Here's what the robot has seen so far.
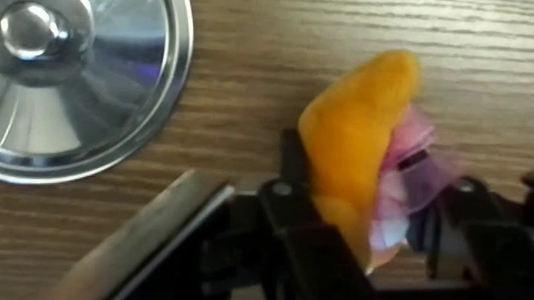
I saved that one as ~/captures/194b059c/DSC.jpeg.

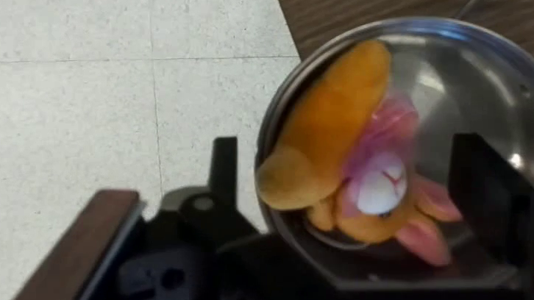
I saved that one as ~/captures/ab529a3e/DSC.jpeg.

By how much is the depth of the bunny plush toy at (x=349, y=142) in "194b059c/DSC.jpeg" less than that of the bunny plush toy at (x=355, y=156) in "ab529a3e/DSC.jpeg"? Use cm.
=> 3.6 cm
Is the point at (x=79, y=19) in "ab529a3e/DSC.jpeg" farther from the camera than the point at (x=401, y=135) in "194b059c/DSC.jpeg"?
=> Yes
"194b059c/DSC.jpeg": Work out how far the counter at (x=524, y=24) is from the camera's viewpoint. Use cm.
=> 19.3 cm
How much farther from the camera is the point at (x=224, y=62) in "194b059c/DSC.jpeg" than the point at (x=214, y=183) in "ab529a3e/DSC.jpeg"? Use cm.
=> 4.8 cm
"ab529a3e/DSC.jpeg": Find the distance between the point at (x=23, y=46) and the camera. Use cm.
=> 94.6 cm
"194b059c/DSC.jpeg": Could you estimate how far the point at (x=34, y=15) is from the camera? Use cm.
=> 17.1 cm
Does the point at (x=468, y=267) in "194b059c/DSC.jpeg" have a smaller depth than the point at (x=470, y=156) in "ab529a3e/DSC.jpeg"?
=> Yes
